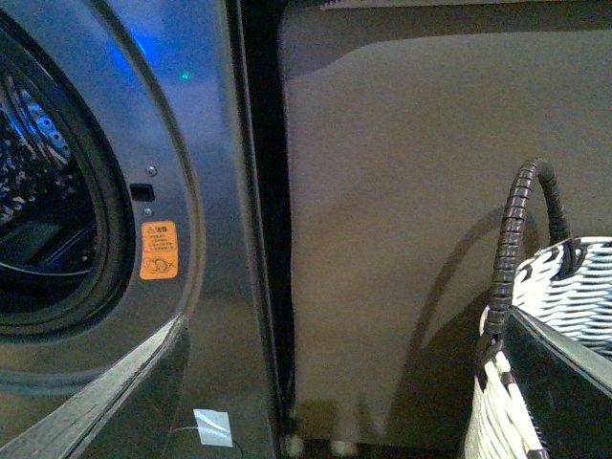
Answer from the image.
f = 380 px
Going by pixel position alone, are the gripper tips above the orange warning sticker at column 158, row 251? No.
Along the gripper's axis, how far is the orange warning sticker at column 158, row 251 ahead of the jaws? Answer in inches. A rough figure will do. 8 in more.
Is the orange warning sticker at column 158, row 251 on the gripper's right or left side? Going by the photo, left.
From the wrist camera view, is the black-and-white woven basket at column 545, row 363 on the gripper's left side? No.
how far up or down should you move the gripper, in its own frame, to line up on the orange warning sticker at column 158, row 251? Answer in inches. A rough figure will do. Move 5 in down.
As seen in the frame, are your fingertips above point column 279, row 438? Yes.
